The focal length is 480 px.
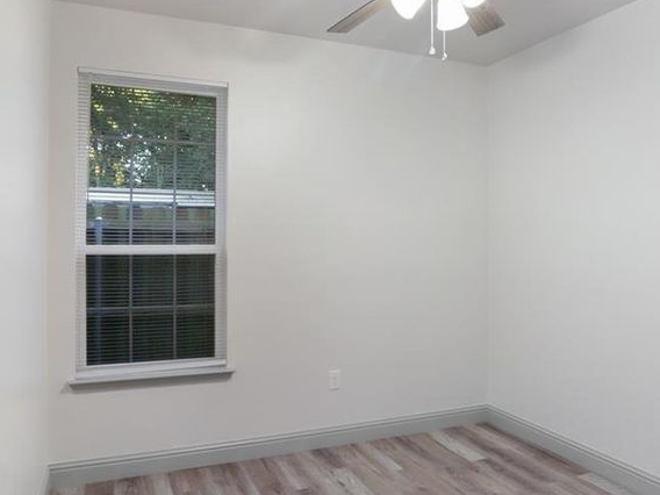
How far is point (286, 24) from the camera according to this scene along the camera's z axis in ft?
9.25

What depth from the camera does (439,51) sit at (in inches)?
129

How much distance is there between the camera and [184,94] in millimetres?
2794

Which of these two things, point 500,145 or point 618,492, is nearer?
point 618,492

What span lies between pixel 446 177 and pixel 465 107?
548 millimetres

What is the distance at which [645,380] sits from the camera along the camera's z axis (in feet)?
8.87

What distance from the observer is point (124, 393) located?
2590mm

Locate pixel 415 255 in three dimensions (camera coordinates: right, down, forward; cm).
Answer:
(58, 5, 342)

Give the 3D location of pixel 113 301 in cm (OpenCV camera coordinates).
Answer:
(-126, 31, 266)

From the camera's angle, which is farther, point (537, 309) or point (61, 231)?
point (537, 309)

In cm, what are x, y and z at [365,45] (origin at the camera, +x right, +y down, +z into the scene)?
(22, -135, 321)

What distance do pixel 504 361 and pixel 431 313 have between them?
633mm

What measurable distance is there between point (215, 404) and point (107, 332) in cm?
76

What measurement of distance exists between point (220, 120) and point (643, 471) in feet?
9.93

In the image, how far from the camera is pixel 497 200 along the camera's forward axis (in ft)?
11.8

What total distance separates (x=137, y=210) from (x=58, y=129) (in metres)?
0.60

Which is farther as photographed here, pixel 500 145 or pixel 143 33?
pixel 500 145

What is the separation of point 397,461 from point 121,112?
2.64 metres

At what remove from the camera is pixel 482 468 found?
291 cm

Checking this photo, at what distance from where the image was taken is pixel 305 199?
3.04 metres

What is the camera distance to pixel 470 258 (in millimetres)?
3627
